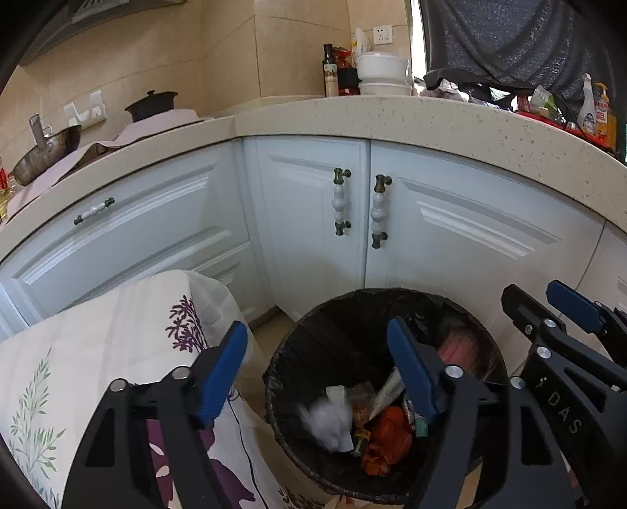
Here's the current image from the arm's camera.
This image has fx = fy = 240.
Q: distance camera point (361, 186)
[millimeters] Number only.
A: 357
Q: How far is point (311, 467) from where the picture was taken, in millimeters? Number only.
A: 149
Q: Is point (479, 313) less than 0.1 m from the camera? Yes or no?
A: no
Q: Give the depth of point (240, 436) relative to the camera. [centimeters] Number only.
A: 15
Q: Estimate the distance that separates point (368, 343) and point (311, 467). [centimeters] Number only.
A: 22
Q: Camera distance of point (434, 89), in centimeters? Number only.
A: 54
